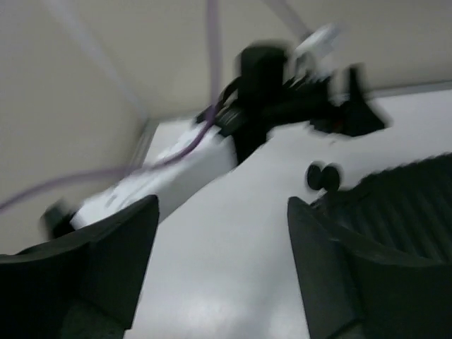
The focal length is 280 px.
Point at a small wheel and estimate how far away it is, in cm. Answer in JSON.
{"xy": [314, 169], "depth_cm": 46.4}
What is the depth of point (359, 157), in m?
0.686
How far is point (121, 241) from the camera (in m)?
0.102
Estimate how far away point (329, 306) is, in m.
0.086
